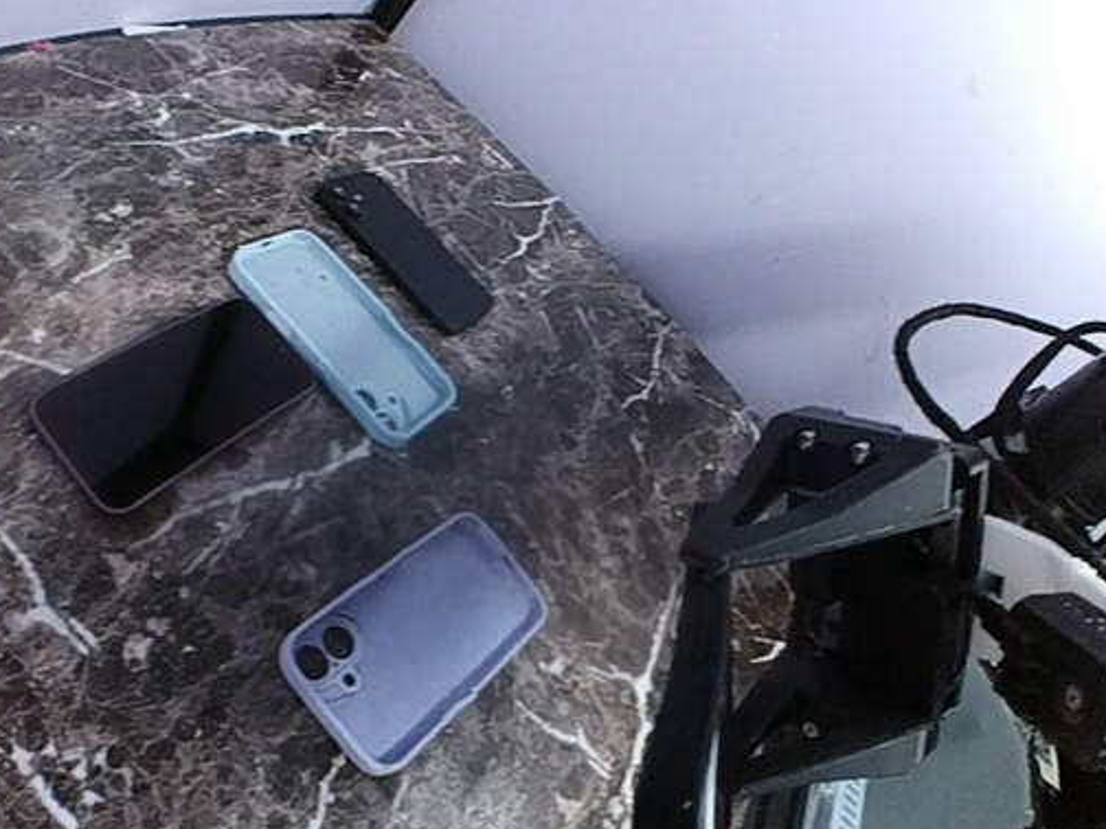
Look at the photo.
- Is a small rightward camera yaw a good way to centre the light blue case at (376, 369)?
A. no
B. yes
- A. no
- If the light blue case at (376, 369) were nudged away from the picture's centre line, which way would it travel, right or left?
A. right
B. left
- B. left
- Which thirds line could the black phone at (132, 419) reach without crossing the centre of the frame: left or right?
A. left
B. right
- A. left
